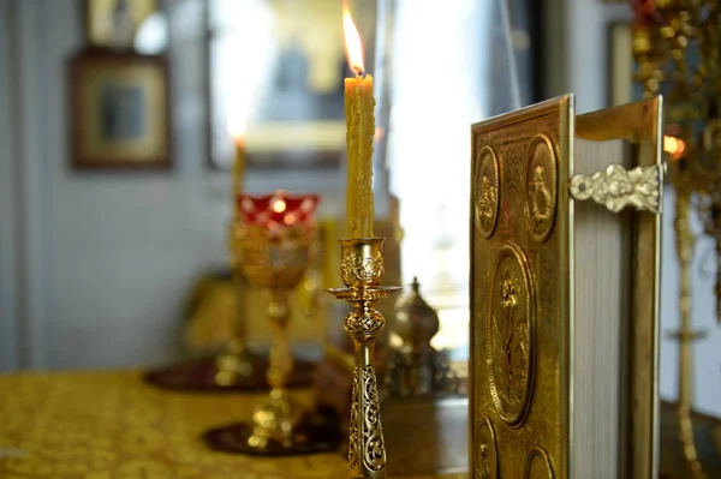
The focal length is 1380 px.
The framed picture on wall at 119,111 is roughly 0.26 m across.
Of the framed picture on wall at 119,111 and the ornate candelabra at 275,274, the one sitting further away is the framed picture on wall.
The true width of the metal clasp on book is 0.03 m.
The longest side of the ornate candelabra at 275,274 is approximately 0.24 m.
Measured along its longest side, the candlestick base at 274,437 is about 0.12 m.
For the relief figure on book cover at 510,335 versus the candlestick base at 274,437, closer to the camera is the relief figure on book cover.
